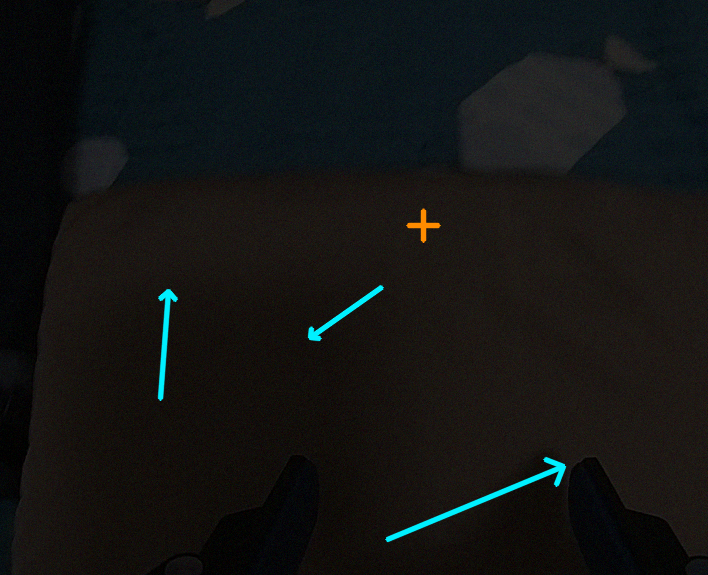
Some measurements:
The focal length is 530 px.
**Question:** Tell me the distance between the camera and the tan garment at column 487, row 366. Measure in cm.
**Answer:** 14

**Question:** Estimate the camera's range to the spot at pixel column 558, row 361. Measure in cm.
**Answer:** 14

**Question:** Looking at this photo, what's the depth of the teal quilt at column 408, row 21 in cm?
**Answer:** 27

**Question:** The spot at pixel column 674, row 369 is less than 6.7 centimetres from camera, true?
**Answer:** no

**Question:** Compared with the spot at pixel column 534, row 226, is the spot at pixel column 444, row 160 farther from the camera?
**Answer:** yes

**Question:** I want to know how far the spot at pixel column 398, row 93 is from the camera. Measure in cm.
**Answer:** 25

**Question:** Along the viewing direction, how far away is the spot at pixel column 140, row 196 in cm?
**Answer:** 19

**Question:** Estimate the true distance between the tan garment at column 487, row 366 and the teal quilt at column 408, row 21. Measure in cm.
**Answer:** 21

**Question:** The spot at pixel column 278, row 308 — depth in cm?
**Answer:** 16

